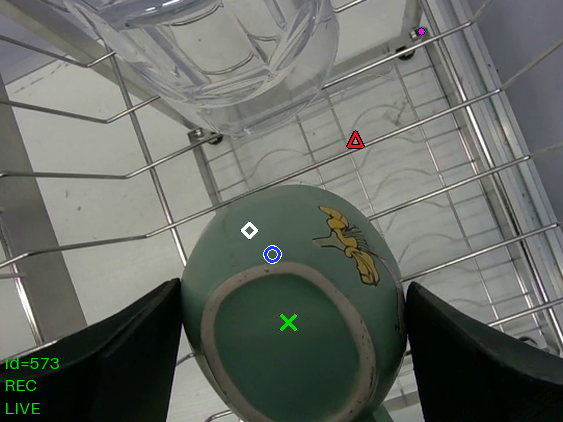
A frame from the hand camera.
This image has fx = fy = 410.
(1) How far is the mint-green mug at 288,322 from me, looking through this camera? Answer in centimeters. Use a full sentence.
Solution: The mint-green mug at 288,322 has a depth from the camera of 11.6 cm.
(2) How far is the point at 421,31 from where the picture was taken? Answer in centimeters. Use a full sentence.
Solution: The point at 421,31 lies at roughly 43.4 cm from the camera.
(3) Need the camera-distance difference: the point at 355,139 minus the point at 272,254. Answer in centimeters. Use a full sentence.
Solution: Relative to the camera, the point at 355,139 is deeper than the point at 272,254 by 34.6 cm.
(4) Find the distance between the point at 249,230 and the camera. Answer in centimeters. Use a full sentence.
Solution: The point at 249,230 lies at roughly 12.6 cm from the camera.
